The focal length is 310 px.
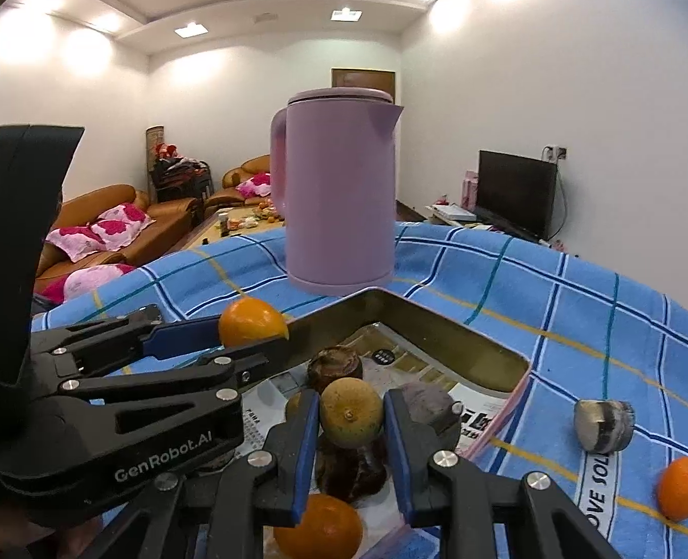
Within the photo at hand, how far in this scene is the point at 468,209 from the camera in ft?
7.495

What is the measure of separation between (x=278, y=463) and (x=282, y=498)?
1.3 cm

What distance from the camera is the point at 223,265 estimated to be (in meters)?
0.384

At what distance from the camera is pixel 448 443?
0.439ft

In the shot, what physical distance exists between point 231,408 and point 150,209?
148.62 inches

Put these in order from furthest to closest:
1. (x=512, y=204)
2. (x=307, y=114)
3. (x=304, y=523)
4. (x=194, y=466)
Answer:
(x=512, y=204), (x=307, y=114), (x=304, y=523), (x=194, y=466)

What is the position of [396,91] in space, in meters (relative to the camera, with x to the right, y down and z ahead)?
(0.724, -2.712, 3.864)

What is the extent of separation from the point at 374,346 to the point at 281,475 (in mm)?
195

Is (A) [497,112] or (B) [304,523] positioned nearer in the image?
(B) [304,523]

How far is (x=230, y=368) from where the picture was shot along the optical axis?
0.110 m

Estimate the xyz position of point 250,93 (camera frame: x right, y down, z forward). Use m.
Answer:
(-1.260, -2.588, 3.615)

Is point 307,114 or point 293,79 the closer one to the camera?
point 307,114

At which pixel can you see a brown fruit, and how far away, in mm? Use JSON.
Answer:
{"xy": [351, 411], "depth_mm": 104}

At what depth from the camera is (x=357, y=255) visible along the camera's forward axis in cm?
34.4

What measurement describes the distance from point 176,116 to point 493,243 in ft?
15.269

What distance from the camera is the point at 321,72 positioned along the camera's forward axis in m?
3.648

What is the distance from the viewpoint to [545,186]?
1.410 metres

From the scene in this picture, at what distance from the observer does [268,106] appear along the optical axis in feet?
12.253
